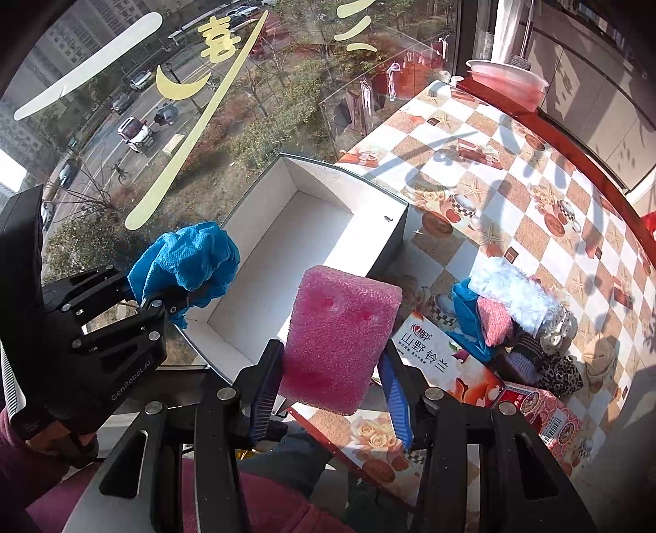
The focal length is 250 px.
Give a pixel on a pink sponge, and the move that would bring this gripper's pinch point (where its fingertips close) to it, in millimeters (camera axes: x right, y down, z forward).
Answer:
(338, 340), offset (2, -10, -21)

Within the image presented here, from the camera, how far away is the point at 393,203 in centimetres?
29.4

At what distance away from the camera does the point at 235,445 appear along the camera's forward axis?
0.064 m

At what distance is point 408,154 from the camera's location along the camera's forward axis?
15.95 inches

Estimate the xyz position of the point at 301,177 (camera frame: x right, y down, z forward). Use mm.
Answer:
(-45, -162, 372)

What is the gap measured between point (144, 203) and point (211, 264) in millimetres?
269

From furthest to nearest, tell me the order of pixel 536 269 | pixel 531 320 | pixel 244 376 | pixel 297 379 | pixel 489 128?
1. pixel 489 128
2. pixel 536 269
3. pixel 531 320
4. pixel 297 379
5. pixel 244 376

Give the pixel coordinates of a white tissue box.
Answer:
(443, 364)

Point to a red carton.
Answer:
[545, 414]

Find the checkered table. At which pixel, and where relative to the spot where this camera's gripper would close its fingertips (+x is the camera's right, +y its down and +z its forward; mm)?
(512, 172), offset (344, -241, 228)

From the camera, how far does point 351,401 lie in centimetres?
11.1

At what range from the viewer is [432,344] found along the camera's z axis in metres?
0.259

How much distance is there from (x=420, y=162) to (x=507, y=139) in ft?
0.748

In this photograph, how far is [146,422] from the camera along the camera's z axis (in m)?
0.056

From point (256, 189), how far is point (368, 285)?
0.285m

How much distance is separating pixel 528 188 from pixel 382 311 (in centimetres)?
46.2

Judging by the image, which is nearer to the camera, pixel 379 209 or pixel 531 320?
pixel 531 320

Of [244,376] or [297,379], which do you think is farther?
[297,379]

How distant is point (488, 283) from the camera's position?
0.280 m

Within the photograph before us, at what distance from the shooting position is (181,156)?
0.298 metres

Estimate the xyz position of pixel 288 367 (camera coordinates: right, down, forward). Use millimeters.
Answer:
(-20, 41, 113)
